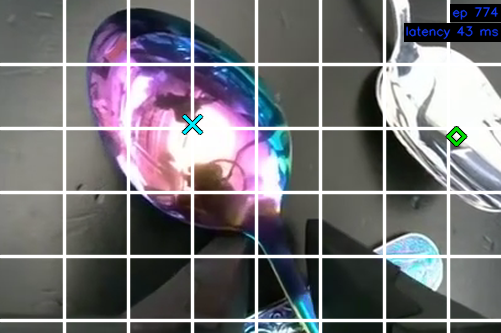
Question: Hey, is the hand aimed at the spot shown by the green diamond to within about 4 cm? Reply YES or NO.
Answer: NO

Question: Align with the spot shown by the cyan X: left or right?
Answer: Hmm, left.

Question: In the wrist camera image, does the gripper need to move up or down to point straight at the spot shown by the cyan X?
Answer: Up, as the camera sees it.

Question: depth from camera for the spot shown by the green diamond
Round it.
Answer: Close to 11 cm.

